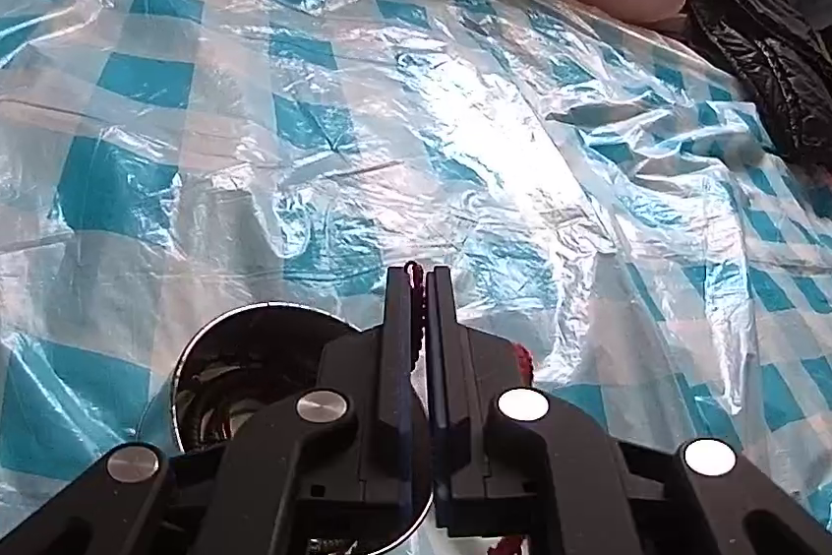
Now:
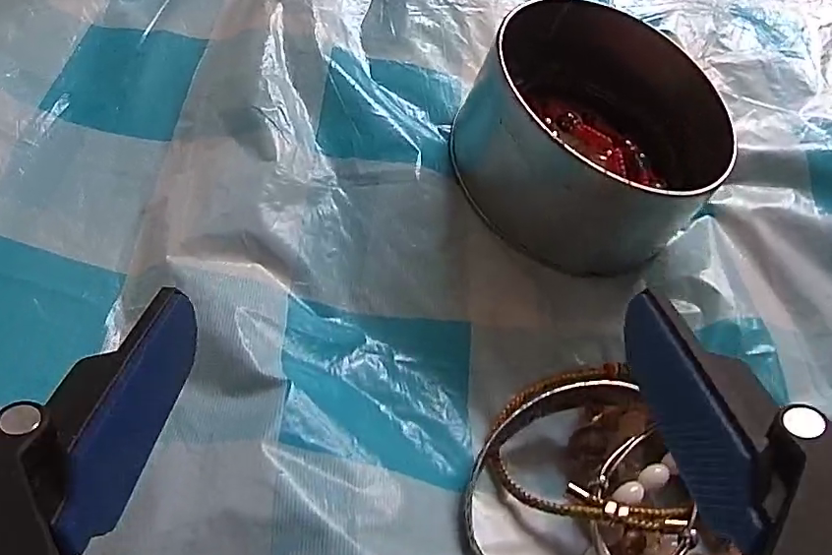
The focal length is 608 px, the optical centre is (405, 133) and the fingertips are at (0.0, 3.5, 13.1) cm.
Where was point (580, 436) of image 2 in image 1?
out of view
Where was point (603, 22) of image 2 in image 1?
[301, 324]
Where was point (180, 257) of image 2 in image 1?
out of view
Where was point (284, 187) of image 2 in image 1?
out of view
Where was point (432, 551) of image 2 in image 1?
out of view
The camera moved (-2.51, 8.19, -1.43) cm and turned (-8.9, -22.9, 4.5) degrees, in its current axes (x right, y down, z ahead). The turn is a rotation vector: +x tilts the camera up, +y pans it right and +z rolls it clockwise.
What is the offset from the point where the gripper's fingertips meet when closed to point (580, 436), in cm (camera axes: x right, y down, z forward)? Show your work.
Same point in image 1: out of view, so can't triangulate
Depth ~ 15.5 cm
Right of the camera ~ 5.1 cm
Down from the camera ~ 8.8 cm
Offset = (right, down, depth) - fingertips = (5.1, 8.8, 15.5) - (0.0, 3.5, 13.1) = (5.1, 5.3, 2.4) cm
Between the fingers? no
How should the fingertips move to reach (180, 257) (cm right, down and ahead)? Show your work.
Same point in image 1: out of view, so can't triangulate
Depth ~ 16.5 cm
Right of the camera ~ -6.5 cm
Down from the camera ~ 3.6 cm
Offset = (right, down, depth) - fingertips = (-6.5, 3.6, 16.5) - (0.0, 3.5, 13.1) = (-6.5, 0.1, 3.4) cm
Between the fingers? no
